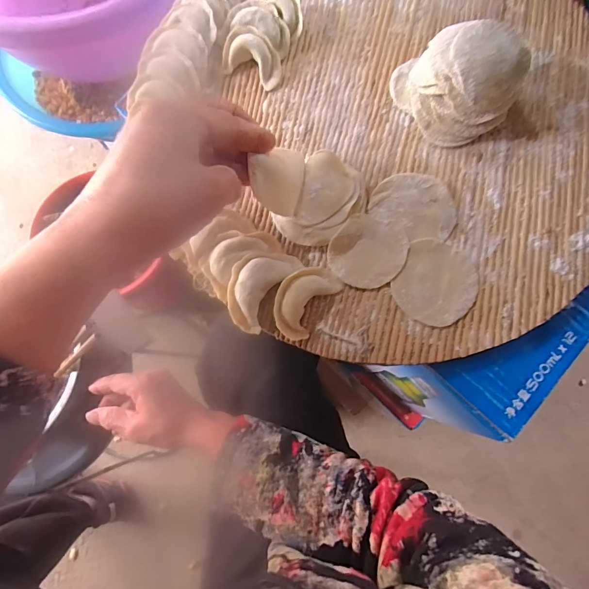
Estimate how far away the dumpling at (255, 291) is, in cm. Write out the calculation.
Opposite edges: (291, 256), (242, 330)
True size ≈ 6.4 cm
Size in the image = √((291 - 242)² + (330 - 256)²) = 89 px
Focal length ≈ 380 px
Distance from the camera = focal length × true size / size in the image = 380 × 6.4 / 89 = 27.3 cm
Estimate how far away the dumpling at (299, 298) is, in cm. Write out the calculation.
Opposite edges: (326, 268), (280, 333)
True size ≈ 5.6 cm
Size in the image = √((326 - 280)² + (333 - 268)²) = 80 px
Distance from the camera = focal length × true size / size in the image = 380 × 5.6 / 80 = 26.6 cm
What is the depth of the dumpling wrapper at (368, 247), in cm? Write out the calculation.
Opposite edges: (327, 250), (408, 250)
True size ≈ 6.0 cm
Size in the image = 408 - 327 = 81 px
Distance from the camera = focal length × true size / size in the image = 380 × 6.0 / 81 = 28.1 cm
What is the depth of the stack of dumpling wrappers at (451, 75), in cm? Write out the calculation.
Opposite edges: (417, 126), (522, 36)
True size ≈ 10.5 cm
Size in the image = √((522 - 417)² + (126 - 36)²) = 138 px
Distance from the camera = focal length × true size / size in the image = 380 × 10.5 / 138 = 28.9 cm
